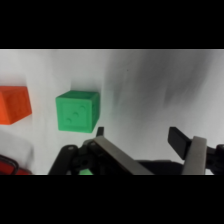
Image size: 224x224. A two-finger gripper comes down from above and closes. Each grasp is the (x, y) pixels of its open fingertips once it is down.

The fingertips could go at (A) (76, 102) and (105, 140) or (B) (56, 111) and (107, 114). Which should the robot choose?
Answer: B

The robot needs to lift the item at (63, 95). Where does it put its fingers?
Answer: [[62, 89], [98, 128]]

